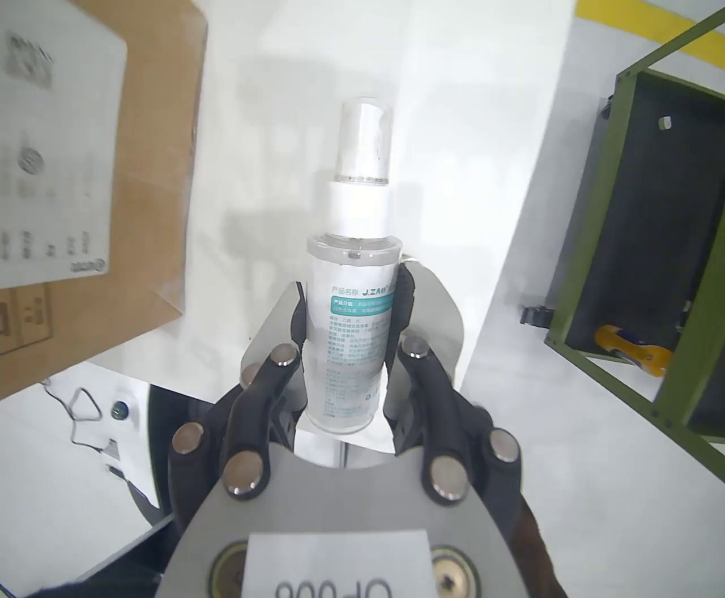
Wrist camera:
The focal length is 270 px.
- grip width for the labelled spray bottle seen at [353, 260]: 33 millimeters
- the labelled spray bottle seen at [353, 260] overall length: 133 millimeters
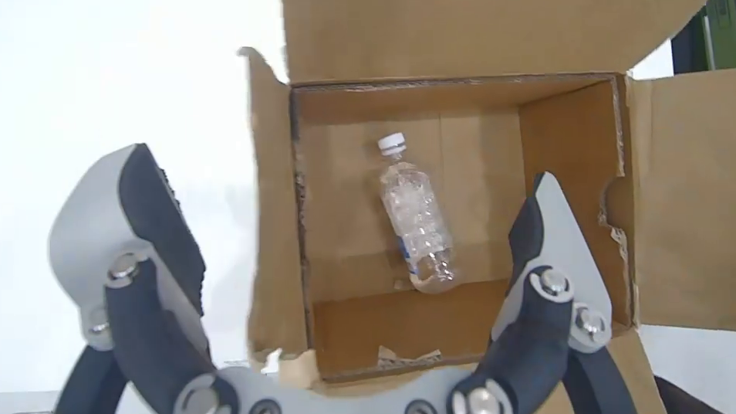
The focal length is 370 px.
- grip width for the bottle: 57 millimeters
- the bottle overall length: 184 millimeters
